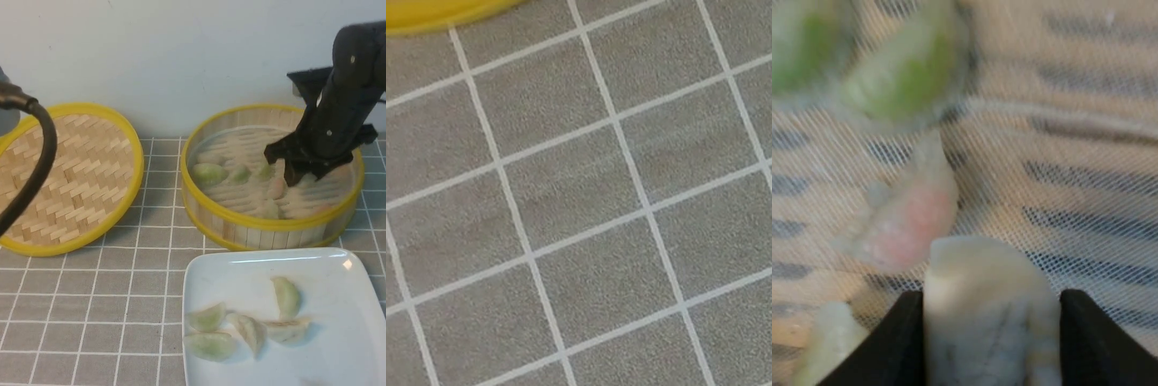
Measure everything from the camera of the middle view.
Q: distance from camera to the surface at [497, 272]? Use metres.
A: 0.439 m.
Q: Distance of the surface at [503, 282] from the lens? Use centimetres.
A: Approximately 43.8 cm.
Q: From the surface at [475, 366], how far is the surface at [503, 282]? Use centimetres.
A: Best guess: 3.2 cm.
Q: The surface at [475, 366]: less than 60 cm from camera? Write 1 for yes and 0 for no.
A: 1
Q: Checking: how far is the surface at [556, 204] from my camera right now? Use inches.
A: Roughly 17.3 in.
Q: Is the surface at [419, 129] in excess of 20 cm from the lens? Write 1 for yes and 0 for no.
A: 1
